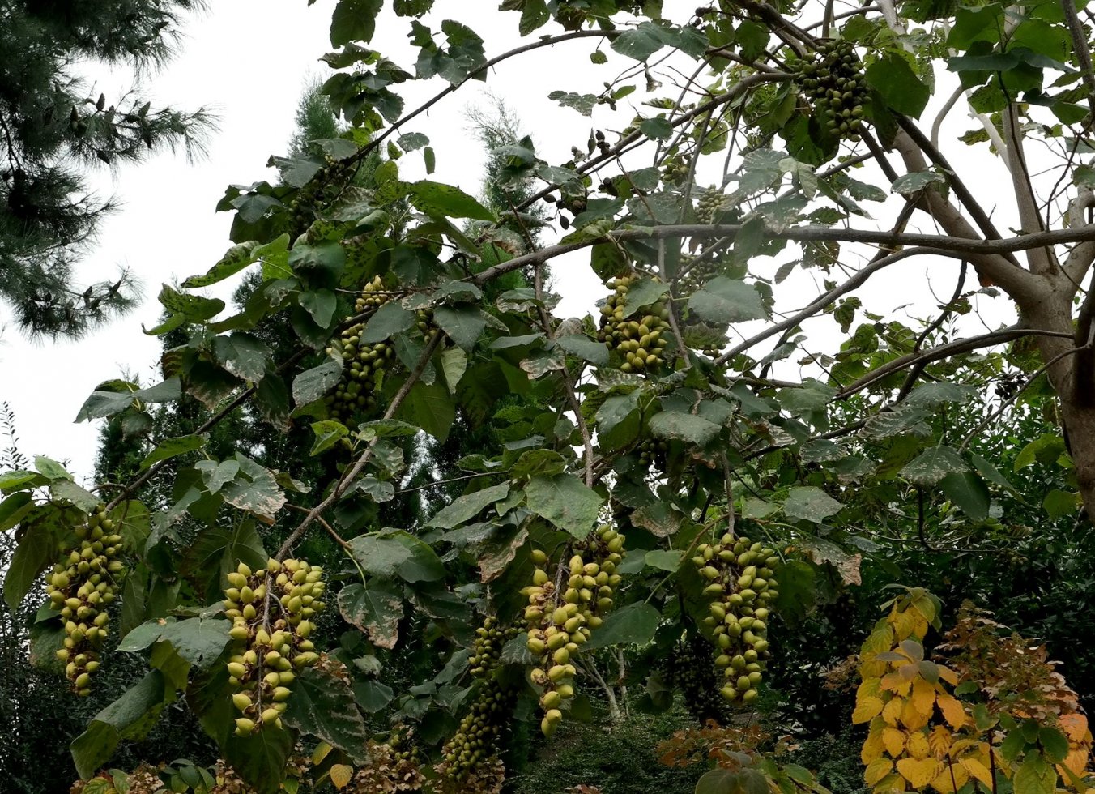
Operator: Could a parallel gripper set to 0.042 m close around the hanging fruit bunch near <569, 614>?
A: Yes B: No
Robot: B
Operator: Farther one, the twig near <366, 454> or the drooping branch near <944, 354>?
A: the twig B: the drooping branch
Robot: B
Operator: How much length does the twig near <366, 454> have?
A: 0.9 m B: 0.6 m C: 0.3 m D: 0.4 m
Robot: D
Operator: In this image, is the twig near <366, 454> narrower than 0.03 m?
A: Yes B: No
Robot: A
